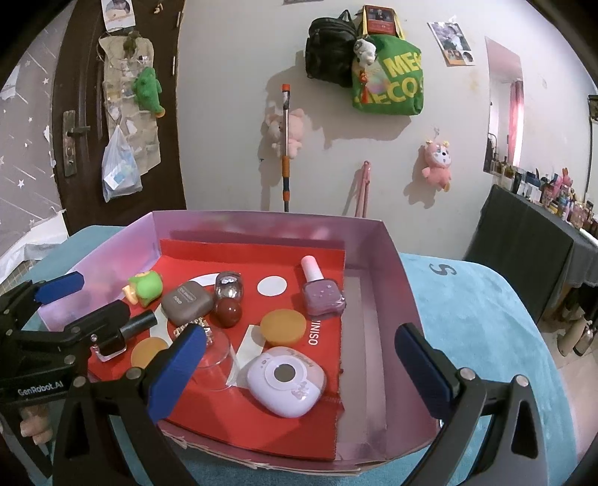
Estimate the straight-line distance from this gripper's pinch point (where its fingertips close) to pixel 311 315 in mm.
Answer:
80

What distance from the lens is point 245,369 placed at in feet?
0.529

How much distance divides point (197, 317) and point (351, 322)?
0.144m

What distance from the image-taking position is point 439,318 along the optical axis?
0.202 meters

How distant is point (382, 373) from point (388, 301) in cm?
6.2

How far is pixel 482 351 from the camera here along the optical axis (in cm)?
15.7

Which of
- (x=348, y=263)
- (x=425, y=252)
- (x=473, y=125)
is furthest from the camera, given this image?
(x=425, y=252)

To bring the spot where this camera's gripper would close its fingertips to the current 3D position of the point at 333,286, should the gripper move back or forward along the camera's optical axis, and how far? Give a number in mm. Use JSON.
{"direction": "forward", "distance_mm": 83}

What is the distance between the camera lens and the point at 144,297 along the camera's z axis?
0.639 feet

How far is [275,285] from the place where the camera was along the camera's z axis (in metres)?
0.246

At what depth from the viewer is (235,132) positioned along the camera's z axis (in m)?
1.036

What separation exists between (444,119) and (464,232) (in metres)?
0.659

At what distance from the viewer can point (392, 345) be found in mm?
154

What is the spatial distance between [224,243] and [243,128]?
1.015m

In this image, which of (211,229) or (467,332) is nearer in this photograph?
(467,332)

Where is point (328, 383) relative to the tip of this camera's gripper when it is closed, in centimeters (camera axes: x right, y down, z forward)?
(2.0, 5.4, 2.0)

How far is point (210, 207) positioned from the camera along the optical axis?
129.4 cm

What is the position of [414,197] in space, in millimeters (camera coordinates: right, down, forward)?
(600, -325, 1061)

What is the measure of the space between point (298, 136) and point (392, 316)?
3.220ft

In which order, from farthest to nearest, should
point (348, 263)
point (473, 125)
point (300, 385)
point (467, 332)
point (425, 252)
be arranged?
point (425, 252) > point (473, 125) > point (348, 263) > point (467, 332) > point (300, 385)

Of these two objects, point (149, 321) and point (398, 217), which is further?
point (398, 217)

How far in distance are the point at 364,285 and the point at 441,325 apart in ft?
0.319

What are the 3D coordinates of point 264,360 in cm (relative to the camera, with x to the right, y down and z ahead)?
(-2.3, 6.8, 14.1)

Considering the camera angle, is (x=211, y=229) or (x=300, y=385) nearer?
(x=300, y=385)

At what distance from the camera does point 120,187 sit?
0.672 metres

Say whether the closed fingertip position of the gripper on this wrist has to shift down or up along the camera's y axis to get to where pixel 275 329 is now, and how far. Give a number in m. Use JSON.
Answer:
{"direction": "down", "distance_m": 0.019}

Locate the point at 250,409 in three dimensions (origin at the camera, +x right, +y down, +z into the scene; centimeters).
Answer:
(-3.4, 10.4, 13.2)
